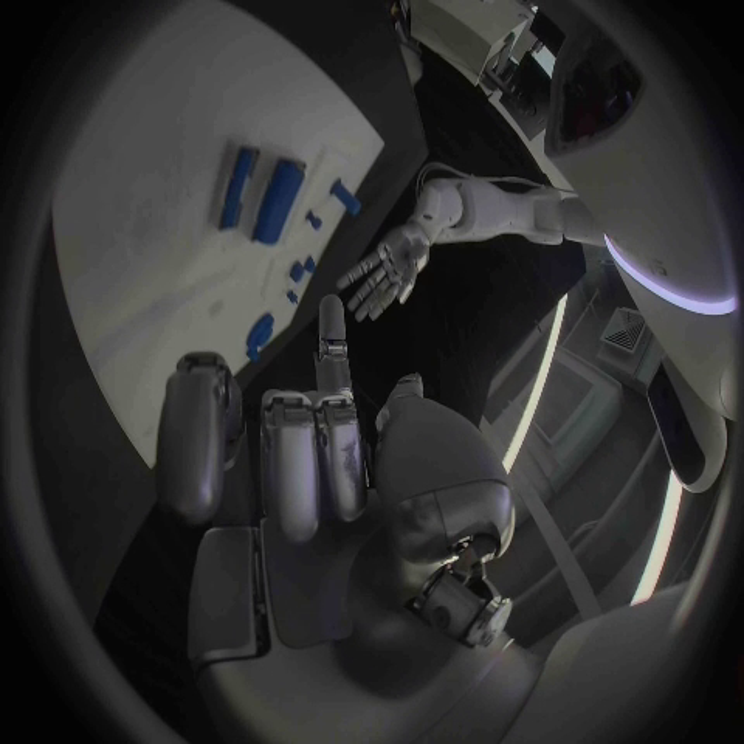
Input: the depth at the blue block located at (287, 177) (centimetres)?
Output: 14.0 centimetres
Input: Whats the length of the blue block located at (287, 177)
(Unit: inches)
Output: 2.6 inches
